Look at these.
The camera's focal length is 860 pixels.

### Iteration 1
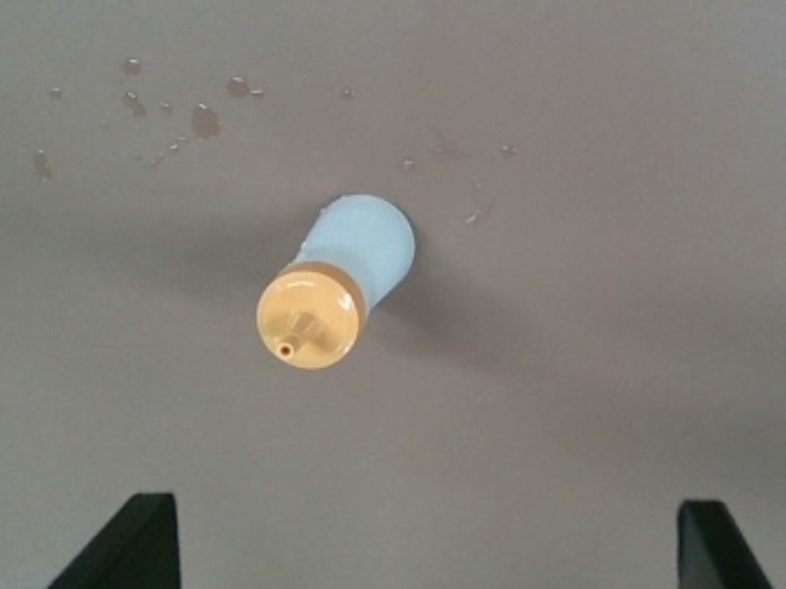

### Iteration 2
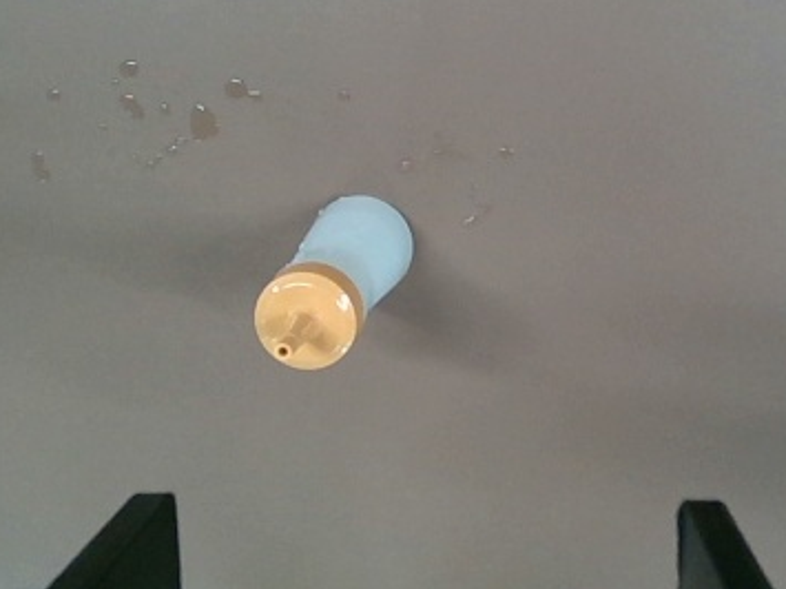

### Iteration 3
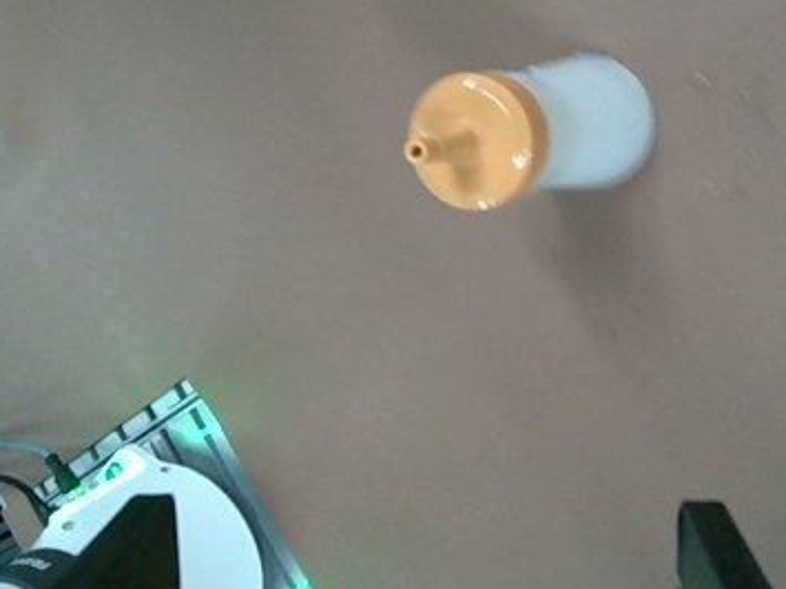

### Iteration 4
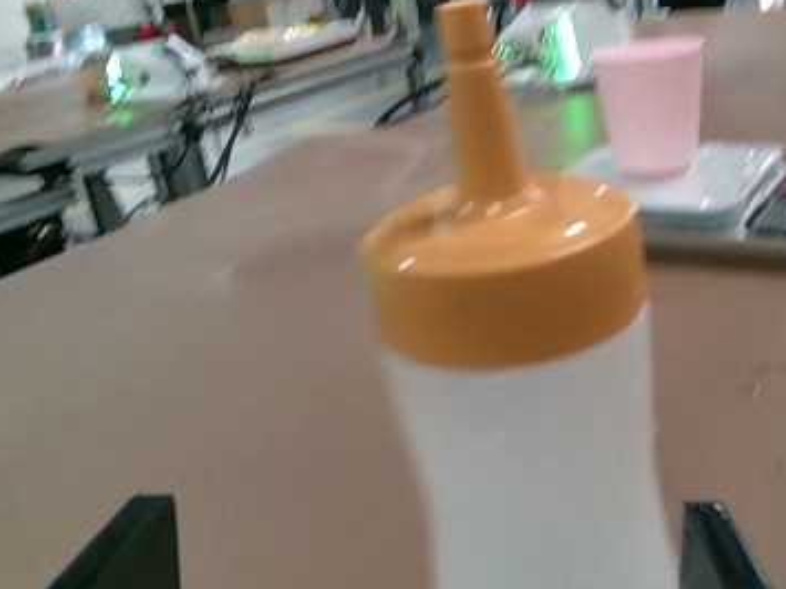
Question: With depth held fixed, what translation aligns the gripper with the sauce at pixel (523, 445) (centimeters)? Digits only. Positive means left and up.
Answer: (-1.6, +1.7)

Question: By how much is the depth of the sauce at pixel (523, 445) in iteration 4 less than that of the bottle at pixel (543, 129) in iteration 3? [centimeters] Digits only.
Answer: 17.7

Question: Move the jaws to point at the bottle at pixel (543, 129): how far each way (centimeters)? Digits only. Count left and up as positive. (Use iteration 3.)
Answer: (-3.2, +6.9)

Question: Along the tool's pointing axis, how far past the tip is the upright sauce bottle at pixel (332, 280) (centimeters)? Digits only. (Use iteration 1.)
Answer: 27.3

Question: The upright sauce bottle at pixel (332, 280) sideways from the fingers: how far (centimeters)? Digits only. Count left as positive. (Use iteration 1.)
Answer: +6.8

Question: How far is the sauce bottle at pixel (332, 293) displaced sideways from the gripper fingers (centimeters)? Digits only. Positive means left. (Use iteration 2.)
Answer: +6.7

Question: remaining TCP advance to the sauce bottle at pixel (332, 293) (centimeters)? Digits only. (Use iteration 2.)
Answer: 27.0

